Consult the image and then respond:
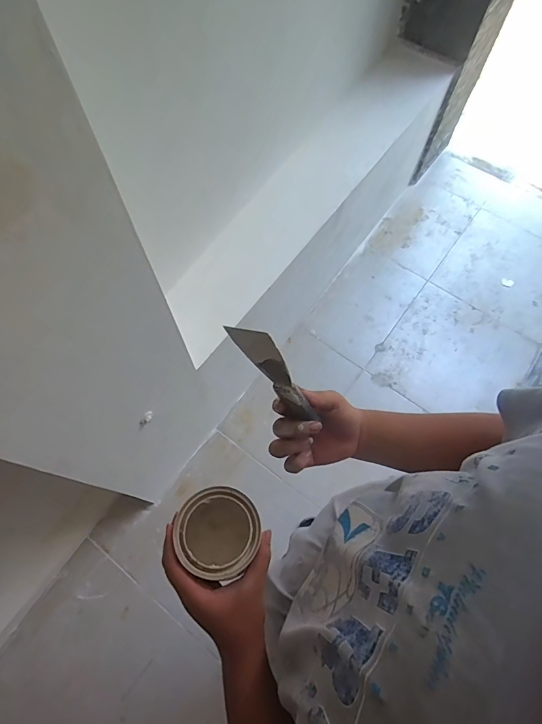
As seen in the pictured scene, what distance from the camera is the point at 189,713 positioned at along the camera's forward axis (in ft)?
4.17

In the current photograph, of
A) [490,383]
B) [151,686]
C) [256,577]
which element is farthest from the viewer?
[490,383]

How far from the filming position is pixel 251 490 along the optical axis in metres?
1.58

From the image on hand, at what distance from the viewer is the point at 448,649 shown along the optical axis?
0.20m

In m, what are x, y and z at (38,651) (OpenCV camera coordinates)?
(-0.796, 0.997, 1.337)

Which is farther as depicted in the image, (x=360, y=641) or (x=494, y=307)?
(x=494, y=307)

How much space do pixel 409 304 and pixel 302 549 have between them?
1596mm

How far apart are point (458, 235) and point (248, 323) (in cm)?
119.1

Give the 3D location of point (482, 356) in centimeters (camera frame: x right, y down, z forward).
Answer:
(92.9, -2.1, 171.6)

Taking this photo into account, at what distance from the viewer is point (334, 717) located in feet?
0.78

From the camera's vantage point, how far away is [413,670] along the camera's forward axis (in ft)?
0.69

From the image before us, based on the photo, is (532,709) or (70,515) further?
(70,515)

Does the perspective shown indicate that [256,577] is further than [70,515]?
No

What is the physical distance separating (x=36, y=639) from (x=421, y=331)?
6.285 feet

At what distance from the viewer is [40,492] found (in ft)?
4.55

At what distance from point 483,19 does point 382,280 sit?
3.371ft

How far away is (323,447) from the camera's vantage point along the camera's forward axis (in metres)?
0.49

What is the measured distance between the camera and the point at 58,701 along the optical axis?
1295 mm

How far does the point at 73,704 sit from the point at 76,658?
13.0 centimetres

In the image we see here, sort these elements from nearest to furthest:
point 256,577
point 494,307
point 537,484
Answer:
1. point 537,484
2. point 256,577
3. point 494,307

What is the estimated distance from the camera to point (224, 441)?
1578 millimetres

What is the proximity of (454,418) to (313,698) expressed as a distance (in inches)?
13.67

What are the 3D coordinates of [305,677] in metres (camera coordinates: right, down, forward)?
(0.029, 0.257, 0.314)
